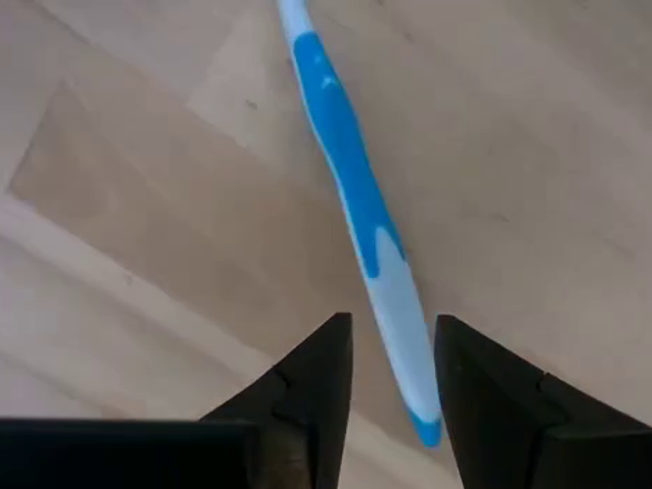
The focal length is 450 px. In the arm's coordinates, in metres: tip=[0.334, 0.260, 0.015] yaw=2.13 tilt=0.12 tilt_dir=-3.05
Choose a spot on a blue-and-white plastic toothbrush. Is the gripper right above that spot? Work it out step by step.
Blue-and-white plastic toothbrush: pixel (360, 209)
Going straight down, the gripper lands at: (386, 316)
Offset right in the picture ≈ -0.007 m
Offset up in the picture ≈ 0.029 m
Picture right, in the arm's axes = (cos(yaw), sin(yaw)) = (cos(2.13), sin(2.13)) = (-0.531, 0.848)
Picture up, in the arm's axes = (-sin(yaw), cos(yaw)) = (-0.848, -0.531)
Move = offset right * picture right + offset up * picture up = -0.007 * (-0.531, 0.848) + 0.029 * (-0.848, -0.531) = (-0.021, -0.021) m
Target = tip + move = (0.334, 0.260) + (-0.021, -0.021) = (0.313, 0.239) m
Length of the move = sqrt((-0.021)^2 + (-0.021)^2) = 0.030 m
Lined up (within 0.02 m)? 0.030 >= 0.02, so no
